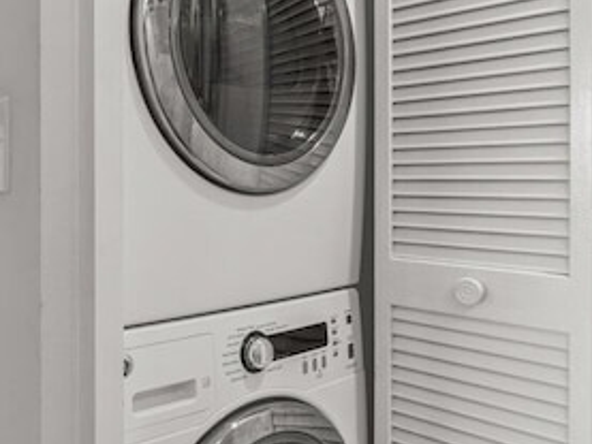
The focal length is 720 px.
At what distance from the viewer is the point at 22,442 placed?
904 mm

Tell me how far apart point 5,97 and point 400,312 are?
2.64 feet

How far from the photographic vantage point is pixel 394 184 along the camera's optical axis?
1374mm

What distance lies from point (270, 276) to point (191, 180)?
0.25 metres

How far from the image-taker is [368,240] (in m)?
1.55

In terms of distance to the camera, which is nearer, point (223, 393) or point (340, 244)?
point (223, 393)

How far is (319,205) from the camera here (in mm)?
1334

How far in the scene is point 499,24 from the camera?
48.0 inches

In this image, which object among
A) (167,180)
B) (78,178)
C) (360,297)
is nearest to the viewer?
(78,178)

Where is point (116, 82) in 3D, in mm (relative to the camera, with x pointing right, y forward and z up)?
(-224, 865, 174)

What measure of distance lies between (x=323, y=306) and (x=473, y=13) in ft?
1.88

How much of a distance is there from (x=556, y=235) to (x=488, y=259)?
0.12 meters

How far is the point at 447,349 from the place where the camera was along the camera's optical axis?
130 centimetres

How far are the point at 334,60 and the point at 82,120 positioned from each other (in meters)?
0.63

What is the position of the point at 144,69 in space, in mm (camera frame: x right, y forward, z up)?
(-214, 981, 215)

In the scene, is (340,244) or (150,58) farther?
(340,244)

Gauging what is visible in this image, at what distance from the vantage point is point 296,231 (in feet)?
4.22

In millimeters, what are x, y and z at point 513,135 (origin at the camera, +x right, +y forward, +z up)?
(346, 1207, 141)

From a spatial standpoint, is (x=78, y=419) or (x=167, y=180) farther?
(x=167, y=180)

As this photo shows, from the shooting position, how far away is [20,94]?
88 centimetres

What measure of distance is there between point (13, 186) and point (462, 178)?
746 millimetres

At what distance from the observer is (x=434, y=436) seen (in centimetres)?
132

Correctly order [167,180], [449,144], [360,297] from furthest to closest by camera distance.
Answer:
[360,297] → [449,144] → [167,180]
